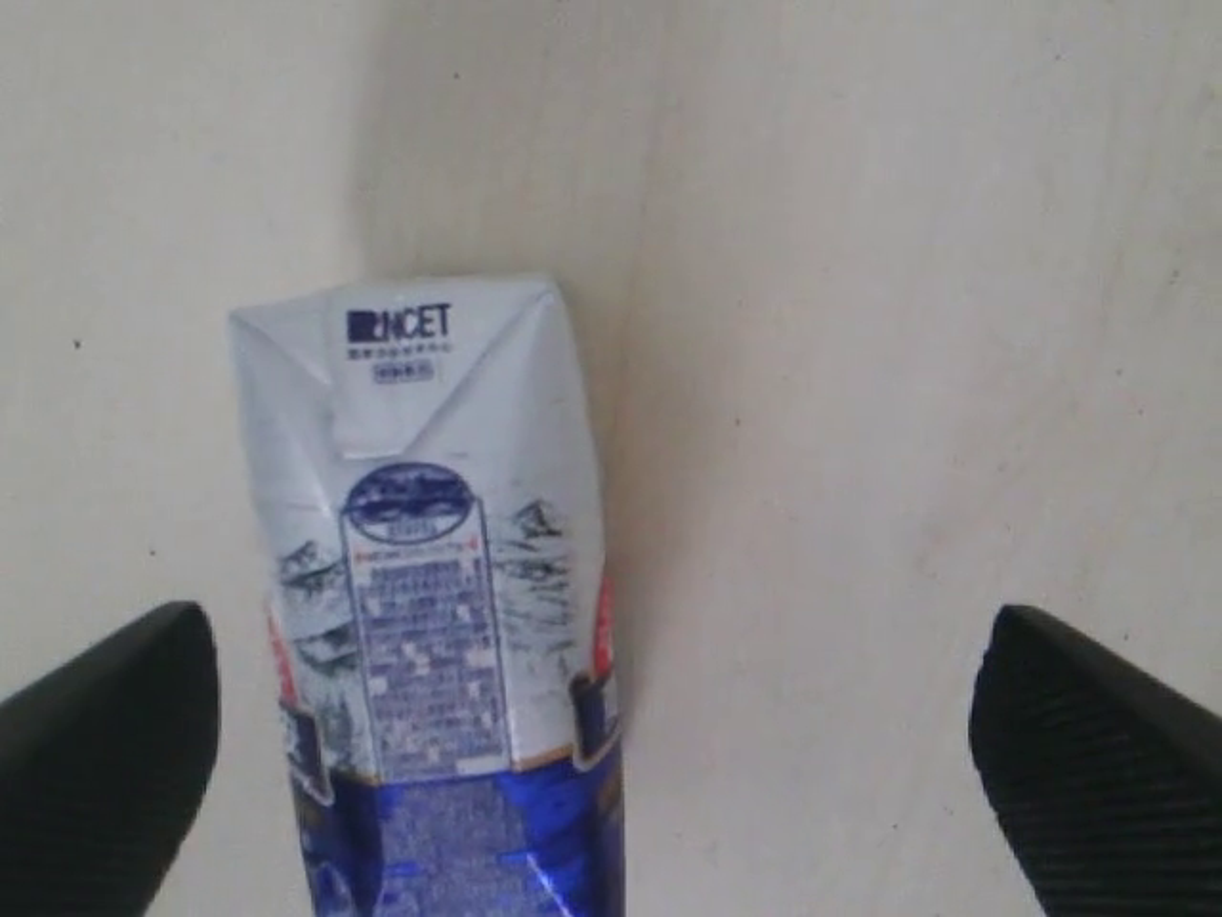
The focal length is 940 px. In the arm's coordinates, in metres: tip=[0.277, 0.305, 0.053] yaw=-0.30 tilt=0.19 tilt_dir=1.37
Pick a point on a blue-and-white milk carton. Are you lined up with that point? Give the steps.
Blue-and-white milk carton: pixel (428, 652)
Spot straight below the gripper: (604, 632)
Gap right in the picture ≈ -0.023 m
Gap up in the picture ≈ 0.000 m
Picture right, in the arm's axes = (cos(yaw), sin(yaw)) = (cos(-0.30), sin(-0.30)) = (0.955, -0.296)
Picture up, in the arm's axes = (-sin(yaw), cos(yaw)) = (0.296, 0.955)
Move = gap right × picture right + gap up × picture up = -0.023 × (0.955, -0.296) + 0.000 × (0.296, 0.955) = (-0.022, 0.007) m
New position = tip + move = (0.277, 0.305) + (-0.022, 0.007) = (0.255, 0.312) m
Length of the move = √((-0.022)² + 0.007²) = 0.023 m
Lined up (within 0.02 m)? 0.023 ≥ 0.02, so no
